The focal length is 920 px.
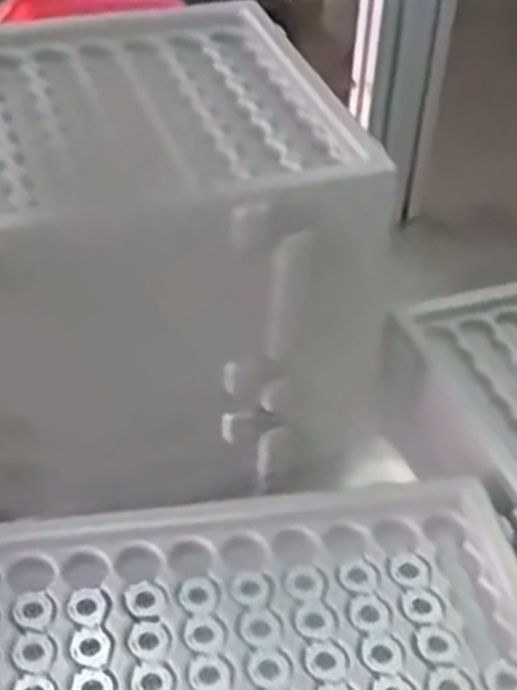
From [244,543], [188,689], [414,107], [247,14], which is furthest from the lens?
[414,107]

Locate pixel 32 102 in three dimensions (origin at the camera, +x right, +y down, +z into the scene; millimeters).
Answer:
(-169, -179, 708)

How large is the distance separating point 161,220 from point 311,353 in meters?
0.184

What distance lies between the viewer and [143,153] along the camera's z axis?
63.5 cm

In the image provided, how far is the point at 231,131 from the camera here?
0.679 metres

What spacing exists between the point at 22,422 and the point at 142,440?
0.308ft

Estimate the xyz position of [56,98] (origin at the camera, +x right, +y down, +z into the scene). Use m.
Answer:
(-0.152, -0.184, 0.716)

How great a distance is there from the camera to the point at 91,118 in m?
0.696

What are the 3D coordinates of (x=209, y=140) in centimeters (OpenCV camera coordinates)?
(-3.4, -14.1, 66.2)

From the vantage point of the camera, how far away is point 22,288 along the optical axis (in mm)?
559

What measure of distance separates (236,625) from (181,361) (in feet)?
0.605

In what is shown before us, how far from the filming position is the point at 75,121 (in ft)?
2.272

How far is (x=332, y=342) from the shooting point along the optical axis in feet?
2.308

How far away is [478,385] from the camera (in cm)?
77.9

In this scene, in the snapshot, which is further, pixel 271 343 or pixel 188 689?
pixel 271 343

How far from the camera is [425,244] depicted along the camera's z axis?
43.23 inches

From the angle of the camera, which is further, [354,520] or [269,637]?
[354,520]

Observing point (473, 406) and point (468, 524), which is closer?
point (468, 524)

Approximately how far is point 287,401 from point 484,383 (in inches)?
7.05

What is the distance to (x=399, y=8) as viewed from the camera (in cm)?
91.5

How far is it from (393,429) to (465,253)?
1.359ft

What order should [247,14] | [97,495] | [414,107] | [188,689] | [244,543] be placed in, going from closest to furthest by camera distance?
[188,689], [244,543], [97,495], [247,14], [414,107]

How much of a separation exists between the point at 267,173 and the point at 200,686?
0.326 metres
